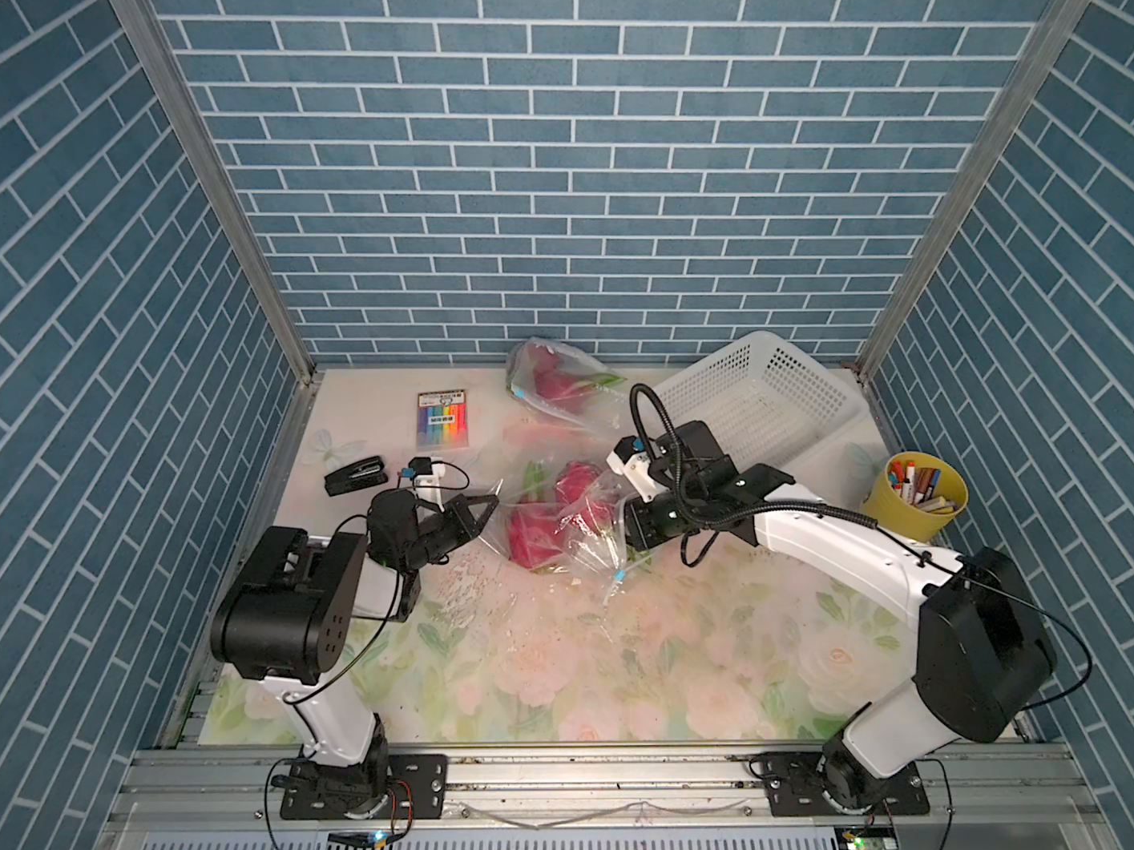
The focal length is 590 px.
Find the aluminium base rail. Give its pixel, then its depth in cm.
(530, 821), 73.3 cm
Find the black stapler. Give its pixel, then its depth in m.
(367, 473), 1.041 m
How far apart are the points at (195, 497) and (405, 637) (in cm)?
39.0
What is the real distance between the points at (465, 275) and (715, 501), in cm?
67.0
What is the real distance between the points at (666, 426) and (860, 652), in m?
0.50
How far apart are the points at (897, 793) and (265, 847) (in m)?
0.79
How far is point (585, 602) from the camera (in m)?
0.91
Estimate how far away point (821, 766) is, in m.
0.76
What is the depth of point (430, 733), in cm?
79.6
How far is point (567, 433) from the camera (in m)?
1.10
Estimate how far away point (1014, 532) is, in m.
0.87
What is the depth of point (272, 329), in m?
1.16
